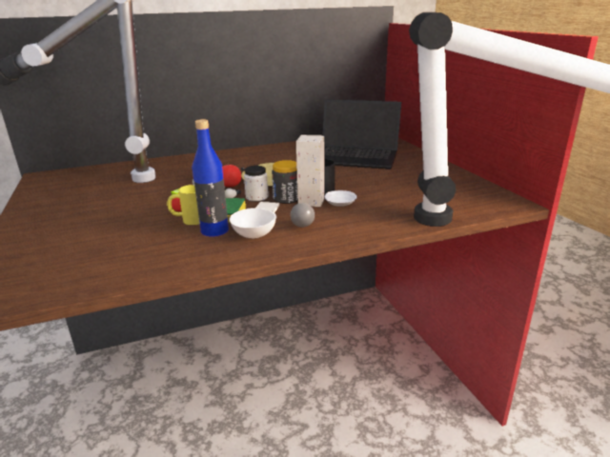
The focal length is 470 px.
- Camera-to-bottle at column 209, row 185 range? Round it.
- ~1.2 metres.
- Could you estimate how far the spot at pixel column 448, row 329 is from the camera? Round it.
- ~2.0 metres.
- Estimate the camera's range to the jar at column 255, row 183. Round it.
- ~1.4 metres.
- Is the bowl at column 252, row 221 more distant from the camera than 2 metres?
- No.
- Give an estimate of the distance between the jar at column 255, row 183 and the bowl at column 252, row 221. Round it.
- ~0.2 metres.
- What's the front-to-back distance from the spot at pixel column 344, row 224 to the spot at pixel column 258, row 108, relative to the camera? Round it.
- ~0.7 metres.
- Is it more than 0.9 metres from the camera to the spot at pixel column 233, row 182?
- Yes.
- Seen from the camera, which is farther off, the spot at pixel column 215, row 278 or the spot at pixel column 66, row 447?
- The spot at pixel column 66, row 447.
